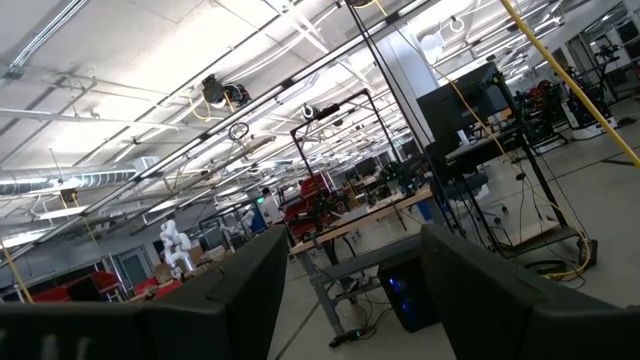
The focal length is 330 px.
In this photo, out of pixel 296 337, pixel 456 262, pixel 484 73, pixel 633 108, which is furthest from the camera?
pixel 633 108

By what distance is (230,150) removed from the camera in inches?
183.74

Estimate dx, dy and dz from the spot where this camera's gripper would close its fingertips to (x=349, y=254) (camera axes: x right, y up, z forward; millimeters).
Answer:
(229, -602, 2649)

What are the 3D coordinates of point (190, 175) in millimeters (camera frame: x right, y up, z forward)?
(-1941, 94, 4768)

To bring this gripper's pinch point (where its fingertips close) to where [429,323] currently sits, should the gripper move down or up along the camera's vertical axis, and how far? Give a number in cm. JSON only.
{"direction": "down", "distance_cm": 96.8}

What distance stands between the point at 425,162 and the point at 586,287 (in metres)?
1.267

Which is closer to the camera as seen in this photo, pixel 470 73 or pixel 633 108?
pixel 470 73

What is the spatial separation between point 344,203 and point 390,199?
0.937m

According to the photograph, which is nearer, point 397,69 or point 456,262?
point 456,262

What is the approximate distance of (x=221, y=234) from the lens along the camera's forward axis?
4.636 meters

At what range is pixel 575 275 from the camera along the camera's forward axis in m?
2.020

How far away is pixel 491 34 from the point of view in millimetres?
4276

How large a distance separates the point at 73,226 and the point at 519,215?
582.1cm

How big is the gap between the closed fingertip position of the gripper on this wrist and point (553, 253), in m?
2.874

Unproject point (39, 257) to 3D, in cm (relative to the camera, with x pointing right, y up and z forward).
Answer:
(-405.3, -108.7, 458.3)

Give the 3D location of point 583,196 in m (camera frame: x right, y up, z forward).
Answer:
(2.627, -0.147, 3.197)

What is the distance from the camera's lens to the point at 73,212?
459.3cm

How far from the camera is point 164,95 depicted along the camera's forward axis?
3561 mm

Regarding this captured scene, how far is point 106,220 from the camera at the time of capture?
4839 mm

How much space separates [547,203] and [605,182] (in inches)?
40.60

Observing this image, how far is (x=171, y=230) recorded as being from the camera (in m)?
3.210

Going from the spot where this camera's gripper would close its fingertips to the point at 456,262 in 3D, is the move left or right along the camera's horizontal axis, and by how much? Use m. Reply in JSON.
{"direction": "right", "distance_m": 0.024}

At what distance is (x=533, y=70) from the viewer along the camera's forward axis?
14.233 ft

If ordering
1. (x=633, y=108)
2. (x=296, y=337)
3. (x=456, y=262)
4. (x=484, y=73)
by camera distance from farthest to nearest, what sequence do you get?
(x=633, y=108) → (x=296, y=337) → (x=484, y=73) → (x=456, y=262)

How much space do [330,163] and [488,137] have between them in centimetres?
225.1

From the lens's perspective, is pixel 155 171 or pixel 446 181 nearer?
pixel 446 181

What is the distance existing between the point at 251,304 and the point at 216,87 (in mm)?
4199
